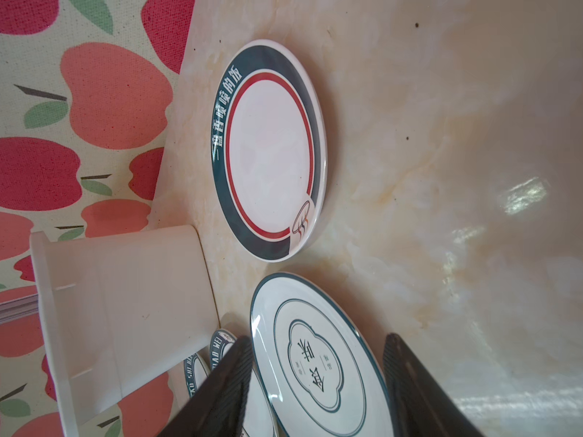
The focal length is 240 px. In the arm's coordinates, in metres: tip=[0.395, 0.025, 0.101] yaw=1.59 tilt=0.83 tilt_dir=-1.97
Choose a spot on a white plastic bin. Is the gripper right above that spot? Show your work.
White plastic bin: pixel (127, 308)
Where the gripper would land: (411, 277)
Error right in the image: about -0.313 m
Error up in the image: about -0.101 m
Image right, in the arm's axes = (cos(yaw), sin(yaw)) = (cos(1.59), sin(1.59)) = (-0.019, 1.000)
Image up, in the arm's axes = (-sin(yaw), cos(yaw)) = (-1.000, -0.019)
Move = error right * image right + error up * image up = -0.313 * (-0.019, 1.000) + (-0.101) * (-1.000, -0.019) = (0.107, -0.311) m
Goal = tip + move = (0.395, 0.025) + (0.107, -0.311) = (0.502, -0.286) m
Distance to move = sqrt(0.107^2 + (-0.311)^2) = 0.329 m
Lined up (within 0.02 m)? 0.329 >= 0.02, so no
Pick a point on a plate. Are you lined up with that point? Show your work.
Plate: pixel (268, 131)
Where the gripper would land: (411, 277)
Error right in the image: about -0.148 m
Error up in the image: about 0.097 m
Image right, in the arm's axes = (cos(yaw), sin(yaw)) = (cos(1.59), sin(1.59)) = (-0.019, 1.000)
Image up, in the arm's axes = (-sin(yaw), cos(yaw)) = (-1.000, -0.019)
Move = error right * image right + error up * image up = -0.148 * (-0.019, 1.000) + 0.097 * (-1.000, -0.019) = (-0.094, -0.150) m
Goal = tip + move = (0.395, 0.025) + (-0.094, -0.150) = (0.301, -0.125) m
Distance to move = sqrt((-0.094)^2 + (-0.150)^2) = 0.177 m
Lined up (within 0.02 m)? 0.177 >= 0.02, so no
